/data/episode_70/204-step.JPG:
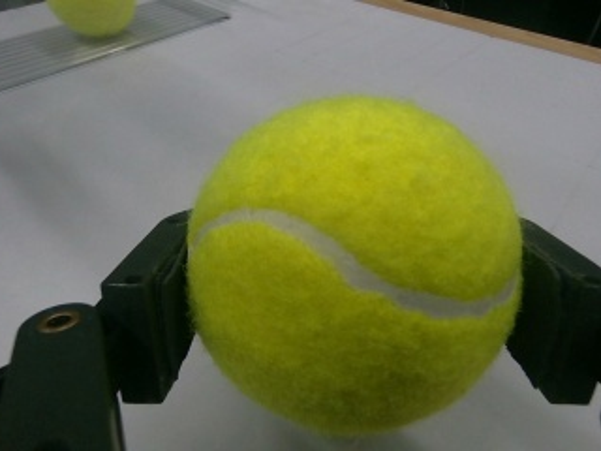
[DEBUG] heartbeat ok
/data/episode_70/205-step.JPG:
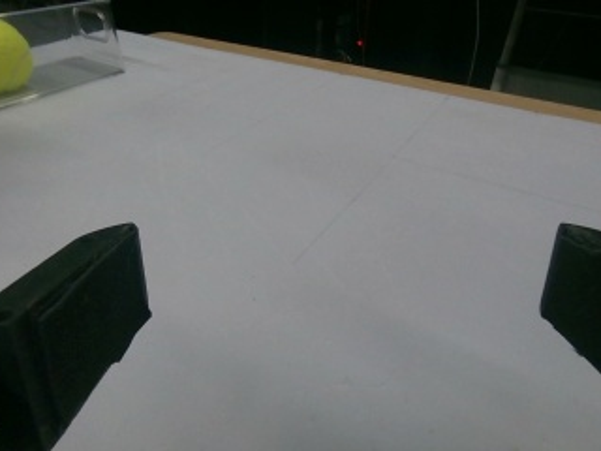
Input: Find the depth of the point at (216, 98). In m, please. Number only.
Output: 0.388
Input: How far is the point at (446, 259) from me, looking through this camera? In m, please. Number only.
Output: 0.211
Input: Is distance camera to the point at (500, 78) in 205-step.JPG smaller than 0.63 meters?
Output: no
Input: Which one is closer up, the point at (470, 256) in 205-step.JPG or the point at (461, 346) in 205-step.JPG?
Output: point at (461, 346) in 205-step.JPG
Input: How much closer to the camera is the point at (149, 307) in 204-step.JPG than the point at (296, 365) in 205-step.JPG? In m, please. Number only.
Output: 0.096
